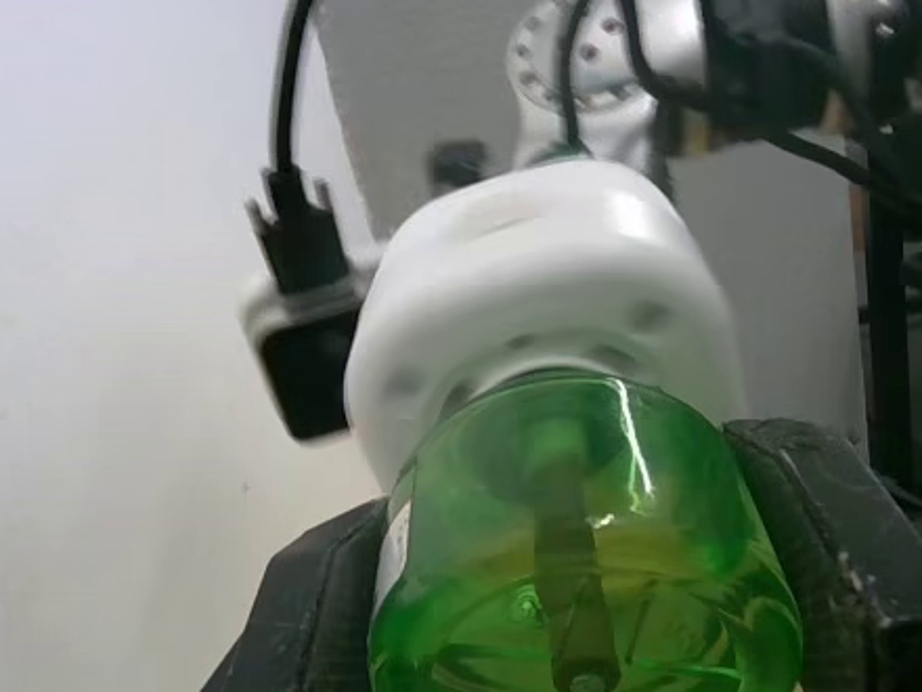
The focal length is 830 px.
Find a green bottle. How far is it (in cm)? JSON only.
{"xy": [587, 640], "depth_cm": 8.1}
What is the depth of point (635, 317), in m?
0.108
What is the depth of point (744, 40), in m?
0.278
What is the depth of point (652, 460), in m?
0.084
